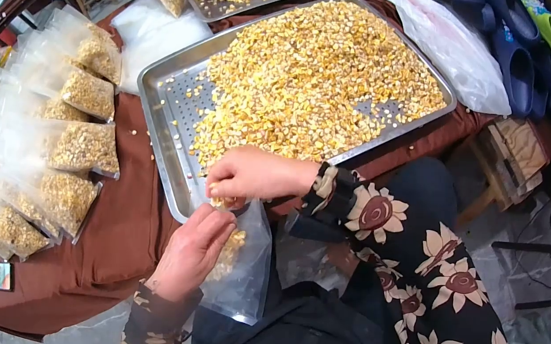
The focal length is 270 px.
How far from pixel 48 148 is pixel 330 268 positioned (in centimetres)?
103.9

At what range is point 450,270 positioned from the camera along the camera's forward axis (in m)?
0.241

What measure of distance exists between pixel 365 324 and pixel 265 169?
270 mm

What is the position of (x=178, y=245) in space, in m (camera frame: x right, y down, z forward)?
(-0.108, 0.082, 0.285)

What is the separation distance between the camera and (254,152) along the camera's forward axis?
0.296 meters

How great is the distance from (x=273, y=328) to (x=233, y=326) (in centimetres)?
6.9

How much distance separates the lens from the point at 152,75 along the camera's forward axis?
1.819 feet

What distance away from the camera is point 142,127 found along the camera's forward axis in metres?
0.533

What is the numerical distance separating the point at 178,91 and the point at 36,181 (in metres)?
0.377

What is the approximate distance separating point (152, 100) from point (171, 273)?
396mm

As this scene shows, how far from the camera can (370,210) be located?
0.273 meters

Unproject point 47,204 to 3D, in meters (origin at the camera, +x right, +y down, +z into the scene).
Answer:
(-0.450, 0.058, 0.402)

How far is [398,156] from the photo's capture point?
459 mm

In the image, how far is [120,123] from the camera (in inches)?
21.55

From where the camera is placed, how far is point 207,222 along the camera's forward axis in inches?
11.67

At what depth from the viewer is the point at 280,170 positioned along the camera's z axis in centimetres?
27.7

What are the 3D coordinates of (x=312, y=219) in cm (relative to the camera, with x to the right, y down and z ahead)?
(4.2, 5.2, 29.8)

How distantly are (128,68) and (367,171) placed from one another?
598mm
